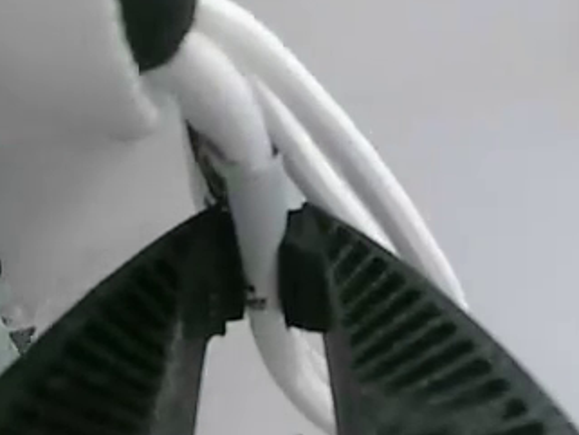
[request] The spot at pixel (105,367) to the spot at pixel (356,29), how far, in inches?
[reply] The 3D distance between the spot at pixel (105,367) and the spot at pixel (356,29) comes to 68.3 inches.
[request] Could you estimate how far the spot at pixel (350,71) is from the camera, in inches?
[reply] Relative to the camera, the spot at pixel (350,71) sits at a depth of 69.9 inches.
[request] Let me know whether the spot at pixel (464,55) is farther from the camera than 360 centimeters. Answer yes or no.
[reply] No
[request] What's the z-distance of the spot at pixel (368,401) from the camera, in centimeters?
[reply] Relative to the camera, the spot at pixel (368,401) sits at a depth of 9.4 centimeters.
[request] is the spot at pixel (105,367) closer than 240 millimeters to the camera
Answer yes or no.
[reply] Yes
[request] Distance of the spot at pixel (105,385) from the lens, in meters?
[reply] From where the picture was taken, the spot at pixel (105,385) is about 0.097 meters away.
